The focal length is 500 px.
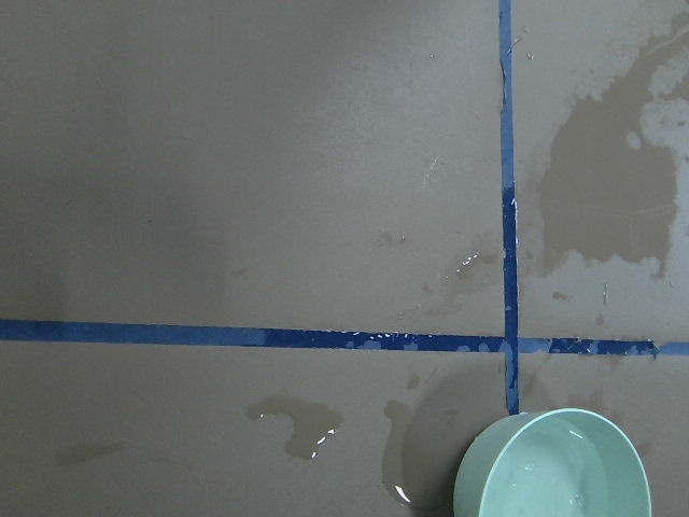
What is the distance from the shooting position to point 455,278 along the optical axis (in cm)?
31.7

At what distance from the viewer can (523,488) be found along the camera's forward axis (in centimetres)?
30.8

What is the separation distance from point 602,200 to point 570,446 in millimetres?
174

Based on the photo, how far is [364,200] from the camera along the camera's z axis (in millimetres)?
302

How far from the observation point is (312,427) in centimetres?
27.7

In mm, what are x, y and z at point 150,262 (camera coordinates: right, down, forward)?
(-101, 0, 259)

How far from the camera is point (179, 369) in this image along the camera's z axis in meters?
0.258

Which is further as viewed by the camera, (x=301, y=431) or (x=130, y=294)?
(x=301, y=431)

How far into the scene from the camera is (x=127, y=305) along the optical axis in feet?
0.831

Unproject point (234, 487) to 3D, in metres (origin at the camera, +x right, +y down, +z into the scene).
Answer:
(-0.058, 0.118, 0.260)

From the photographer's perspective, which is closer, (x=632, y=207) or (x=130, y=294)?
(x=130, y=294)

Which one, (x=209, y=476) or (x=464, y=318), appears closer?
(x=209, y=476)

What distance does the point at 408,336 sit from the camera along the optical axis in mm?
302

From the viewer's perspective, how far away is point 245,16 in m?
0.291

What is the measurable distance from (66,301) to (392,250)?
7.00 inches

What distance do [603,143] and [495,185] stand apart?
104mm

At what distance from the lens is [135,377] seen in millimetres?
251

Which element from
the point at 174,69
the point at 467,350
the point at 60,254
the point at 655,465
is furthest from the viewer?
the point at 655,465

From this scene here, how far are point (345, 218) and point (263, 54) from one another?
10.6 centimetres

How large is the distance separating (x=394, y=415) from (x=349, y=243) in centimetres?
10.4

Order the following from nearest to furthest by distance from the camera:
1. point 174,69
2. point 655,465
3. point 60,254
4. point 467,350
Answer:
point 60,254
point 174,69
point 467,350
point 655,465

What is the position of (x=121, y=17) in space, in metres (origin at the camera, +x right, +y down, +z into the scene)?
(-0.120, -0.131, 0.268)

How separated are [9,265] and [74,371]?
0.194ft
